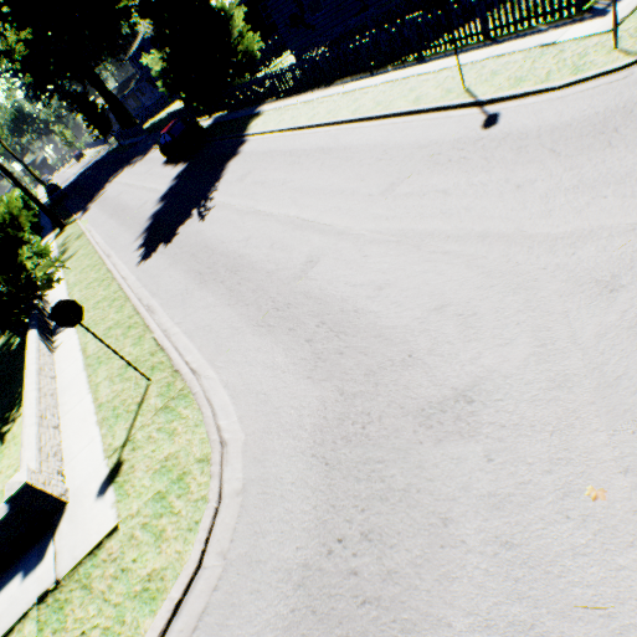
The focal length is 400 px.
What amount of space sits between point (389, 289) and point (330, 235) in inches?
106

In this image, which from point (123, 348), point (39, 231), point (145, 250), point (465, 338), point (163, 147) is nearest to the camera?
point (465, 338)

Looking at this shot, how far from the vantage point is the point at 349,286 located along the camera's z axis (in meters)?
7.11

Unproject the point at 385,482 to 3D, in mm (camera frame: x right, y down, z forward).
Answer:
(715, 1781, 4367)

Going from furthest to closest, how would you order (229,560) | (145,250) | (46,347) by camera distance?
(145,250) → (46,347) → (229,560)

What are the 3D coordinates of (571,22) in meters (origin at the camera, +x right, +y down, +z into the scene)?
(5.87, -6.91, 9.88)

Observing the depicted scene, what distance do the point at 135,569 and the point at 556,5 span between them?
14.7 meters

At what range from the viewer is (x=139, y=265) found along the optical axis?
13.8 metres

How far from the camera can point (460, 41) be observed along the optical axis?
12.6 m

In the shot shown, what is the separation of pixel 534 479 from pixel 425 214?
5051 mm

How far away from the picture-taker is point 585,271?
5.08 m

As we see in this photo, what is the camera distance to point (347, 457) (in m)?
4.78

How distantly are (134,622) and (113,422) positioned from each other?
3.90 metres

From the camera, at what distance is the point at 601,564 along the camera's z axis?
10.5ft

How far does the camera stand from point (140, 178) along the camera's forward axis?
26.7 metres

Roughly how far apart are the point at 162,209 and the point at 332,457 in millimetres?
16252

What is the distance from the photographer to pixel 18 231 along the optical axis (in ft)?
43.7

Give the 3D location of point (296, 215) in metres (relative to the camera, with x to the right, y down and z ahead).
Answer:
(-0.61, -2.65, 10.23)

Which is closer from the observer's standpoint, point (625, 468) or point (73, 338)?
point (625, 468)

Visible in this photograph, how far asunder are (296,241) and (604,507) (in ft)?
24.0

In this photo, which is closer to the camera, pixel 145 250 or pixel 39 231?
pixel 145 250

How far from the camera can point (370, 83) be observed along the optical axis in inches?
575

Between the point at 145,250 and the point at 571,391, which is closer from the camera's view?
the point at 571,391
